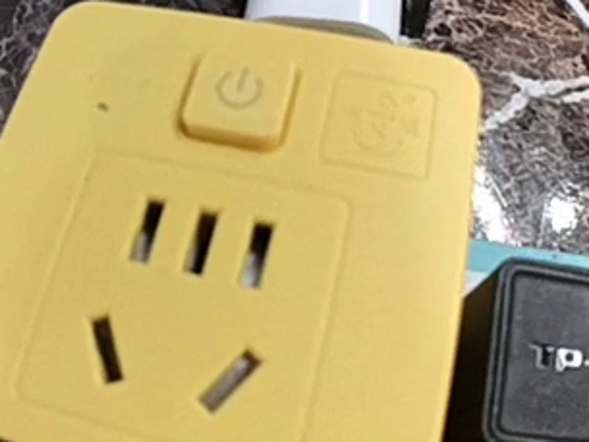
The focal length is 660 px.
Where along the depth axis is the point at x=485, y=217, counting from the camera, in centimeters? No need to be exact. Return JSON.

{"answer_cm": 18}

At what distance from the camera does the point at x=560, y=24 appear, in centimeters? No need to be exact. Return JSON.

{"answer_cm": 21}

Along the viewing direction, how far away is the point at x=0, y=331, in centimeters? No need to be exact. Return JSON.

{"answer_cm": 7}

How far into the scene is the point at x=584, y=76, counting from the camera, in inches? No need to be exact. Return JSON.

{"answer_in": 8}

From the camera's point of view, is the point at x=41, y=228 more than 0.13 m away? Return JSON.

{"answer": false}

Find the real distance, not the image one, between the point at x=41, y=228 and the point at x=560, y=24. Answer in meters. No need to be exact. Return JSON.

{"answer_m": 0.19}

